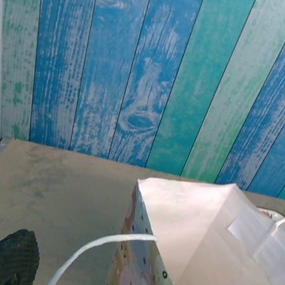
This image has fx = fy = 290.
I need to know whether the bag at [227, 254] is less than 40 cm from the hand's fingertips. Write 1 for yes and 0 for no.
1
